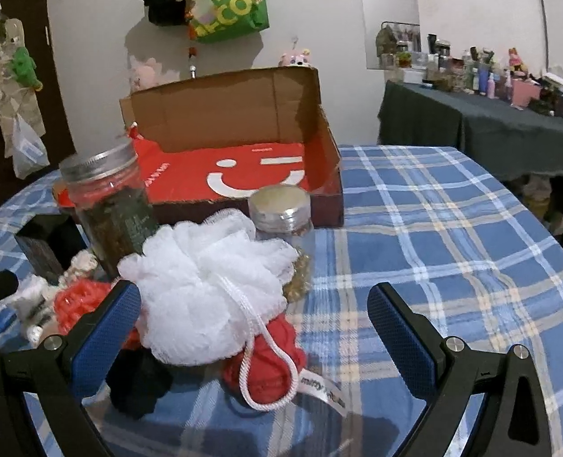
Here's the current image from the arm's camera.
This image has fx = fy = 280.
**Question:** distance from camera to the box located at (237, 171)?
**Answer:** 15.8 inches

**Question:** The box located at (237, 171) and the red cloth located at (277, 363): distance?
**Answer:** 12.5 inches

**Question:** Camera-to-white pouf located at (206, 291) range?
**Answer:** 4.4 inches

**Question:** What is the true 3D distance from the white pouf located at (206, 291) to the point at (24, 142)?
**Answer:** 58.0 inches

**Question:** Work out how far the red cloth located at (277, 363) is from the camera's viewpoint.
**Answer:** 5.3 inches

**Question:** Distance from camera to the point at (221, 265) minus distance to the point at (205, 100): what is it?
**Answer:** -12.8 inches

